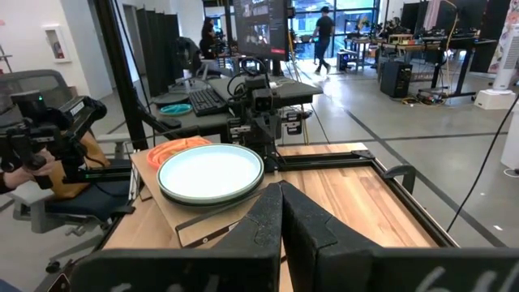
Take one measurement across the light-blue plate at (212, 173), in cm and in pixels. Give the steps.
True size ≈ 19.1 cm
Edges: (157, 175), (263, 175)
Size in the image = 263 - 157 = 106 px
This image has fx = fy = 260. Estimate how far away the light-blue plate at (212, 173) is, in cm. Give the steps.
Depth = focal length × true size / size in the image = 260 × 19.1 / 106 = 46.8 cm
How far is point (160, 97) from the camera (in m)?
1.463
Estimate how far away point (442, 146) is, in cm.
284.3
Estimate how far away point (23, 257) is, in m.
1.667
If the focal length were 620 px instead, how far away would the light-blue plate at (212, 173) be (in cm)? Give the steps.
Depth = focal length × true size / size in the image = 620 × 19.1 / 106 = 111.7 cm
